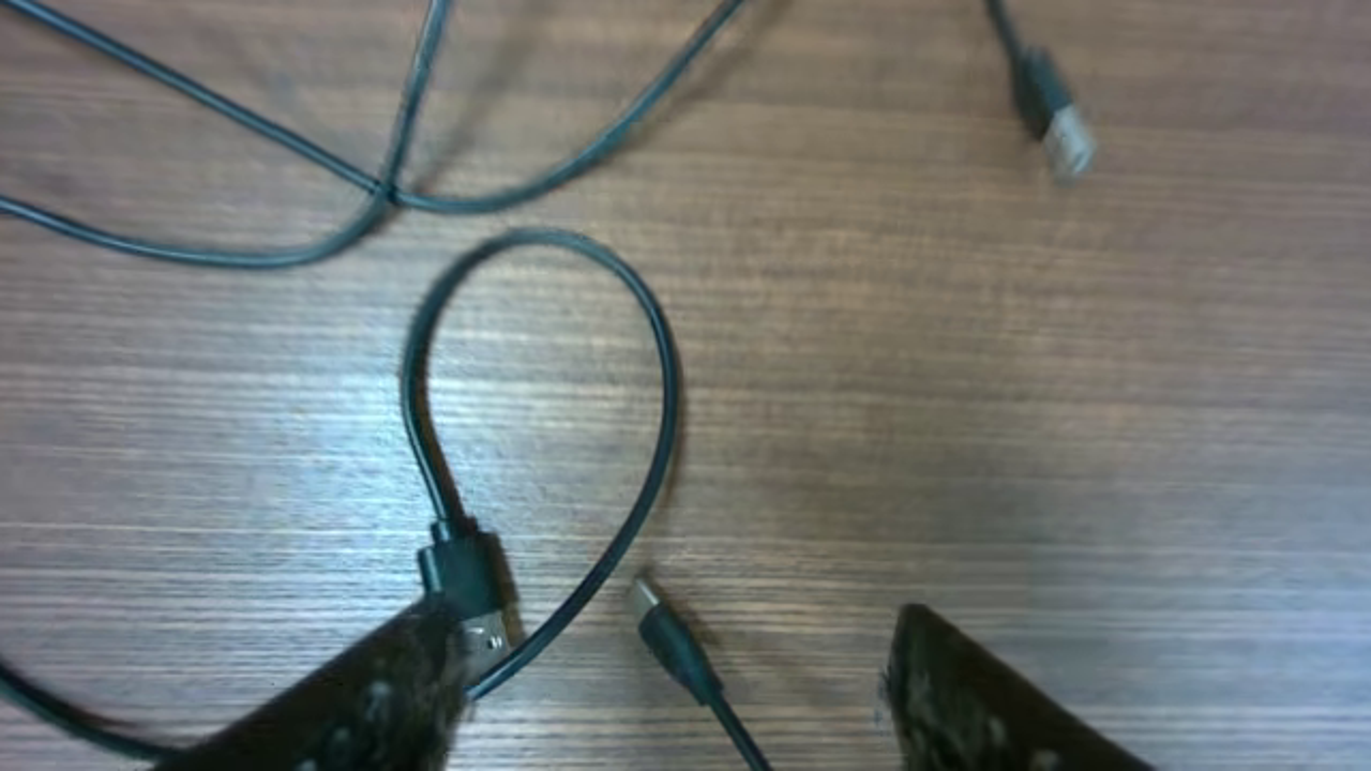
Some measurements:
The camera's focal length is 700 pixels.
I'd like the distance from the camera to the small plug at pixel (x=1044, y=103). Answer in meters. 0.171 meters
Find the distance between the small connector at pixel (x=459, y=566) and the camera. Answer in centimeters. 14.8 centimeters
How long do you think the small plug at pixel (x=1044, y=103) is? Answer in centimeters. 3.3 centimeters
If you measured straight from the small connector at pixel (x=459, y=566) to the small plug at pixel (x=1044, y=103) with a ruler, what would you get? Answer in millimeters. 176 millimeters
